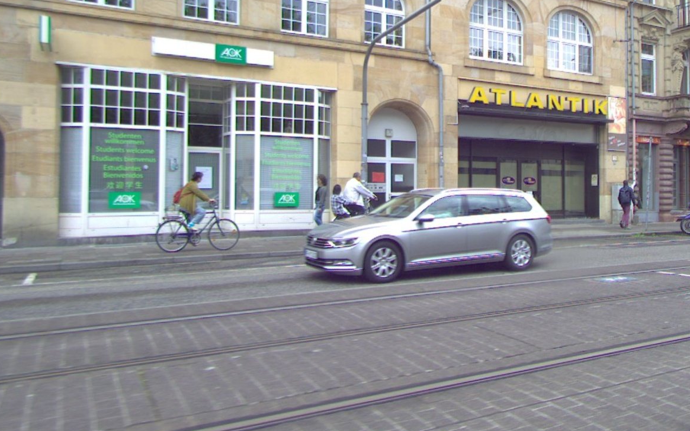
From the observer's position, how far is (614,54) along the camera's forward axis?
21.6m

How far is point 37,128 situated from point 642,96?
828 inches

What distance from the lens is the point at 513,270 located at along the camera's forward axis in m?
9.17

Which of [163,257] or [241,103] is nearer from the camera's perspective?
[163,257]

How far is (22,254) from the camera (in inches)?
495

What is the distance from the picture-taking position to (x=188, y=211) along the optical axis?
43.8 ft

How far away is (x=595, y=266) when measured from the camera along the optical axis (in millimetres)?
9546

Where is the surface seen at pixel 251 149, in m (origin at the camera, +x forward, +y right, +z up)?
(16.09, -2.49, 1.72)

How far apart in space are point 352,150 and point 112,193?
6.43m

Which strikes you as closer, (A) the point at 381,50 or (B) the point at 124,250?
(B) the point at 124,250

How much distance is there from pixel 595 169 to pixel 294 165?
12287 millimetres

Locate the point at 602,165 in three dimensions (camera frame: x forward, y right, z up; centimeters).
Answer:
(2159, 1002, 183)

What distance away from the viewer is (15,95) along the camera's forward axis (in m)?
13.9

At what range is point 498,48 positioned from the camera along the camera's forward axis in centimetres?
2209

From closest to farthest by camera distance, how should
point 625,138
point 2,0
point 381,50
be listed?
point 2,0, point 381,50, point 625,138

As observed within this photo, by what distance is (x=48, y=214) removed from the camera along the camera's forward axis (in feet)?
47.0

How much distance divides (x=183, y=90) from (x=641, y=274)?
11.9 m

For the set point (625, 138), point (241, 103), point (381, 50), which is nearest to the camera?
point (241, 103)

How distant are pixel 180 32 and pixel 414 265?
30.8 feet

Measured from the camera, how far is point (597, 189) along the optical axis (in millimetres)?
21718

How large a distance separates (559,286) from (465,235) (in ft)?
7.82

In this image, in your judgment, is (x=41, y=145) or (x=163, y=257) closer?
(x=163, y=257)

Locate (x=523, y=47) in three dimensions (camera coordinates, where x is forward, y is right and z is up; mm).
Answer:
(19889, 6390, 5748)
